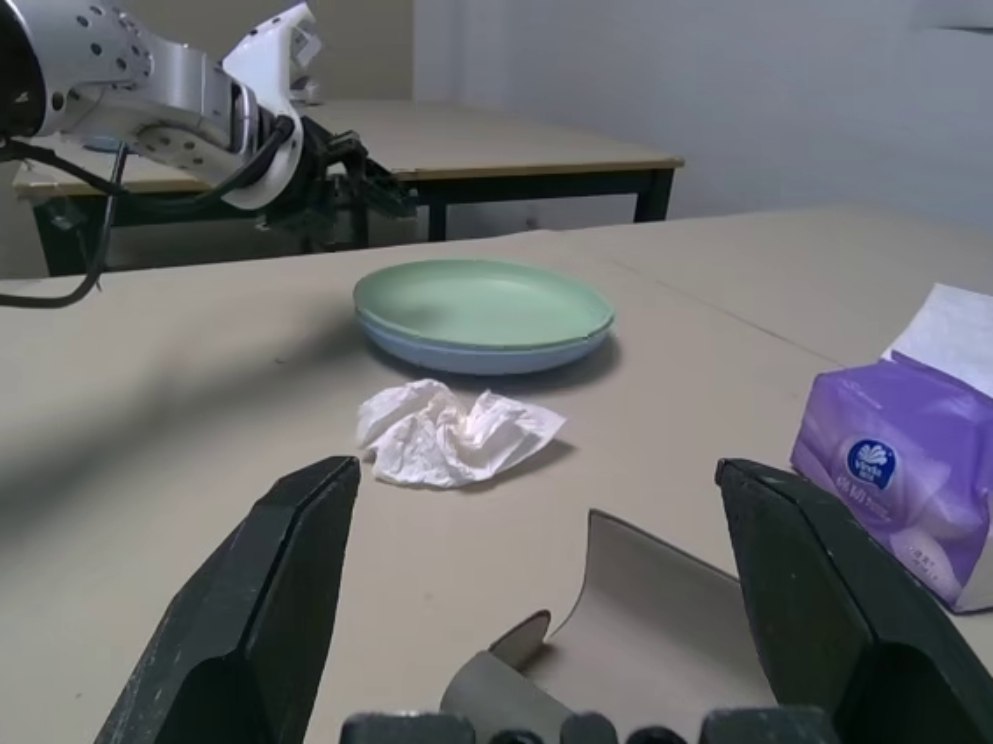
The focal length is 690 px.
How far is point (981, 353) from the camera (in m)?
0.325
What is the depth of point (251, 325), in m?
0.514
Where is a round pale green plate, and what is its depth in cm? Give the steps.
Location: (488, 306)
Endpoints: (354, 298), (612, 310)
Size in the image = √((612 - 354)² + (310 - 298)²) = 258 px
Real size ≈ 18.8 cm
Distance = focal length · real size / size in the image = 690 · 18.8 / 258 = 50.3 cm
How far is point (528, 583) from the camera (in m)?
0.291
